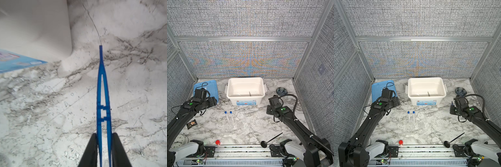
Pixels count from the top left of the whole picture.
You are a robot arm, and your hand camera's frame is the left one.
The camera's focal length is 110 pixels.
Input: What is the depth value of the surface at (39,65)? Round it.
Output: About 26 cm
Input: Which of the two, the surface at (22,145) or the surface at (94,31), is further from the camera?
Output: The surface at (22,145)
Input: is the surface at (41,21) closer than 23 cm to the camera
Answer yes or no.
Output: Yes
